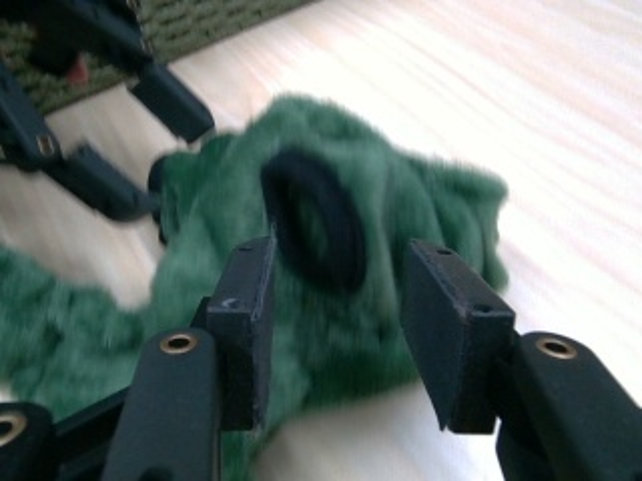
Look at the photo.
What's nearer the camera in this picture, the point at (229, 91) or the point at (366, 395)?
=> the point at (366, 395)
How far into the scene is the point at (241, 187), counting from the camera in mm?
=> 159 mm
Compute the norm of the vector from the point at (295, 207) to the point at (199, 213). (in mm)
=> 44 mm
What's the depth of the point at (199, 213) in this frame in mm?
=> 166 mm
Where along the depth axis is the point at (295, 207), counting from the camera in mm?
=> 144 mm
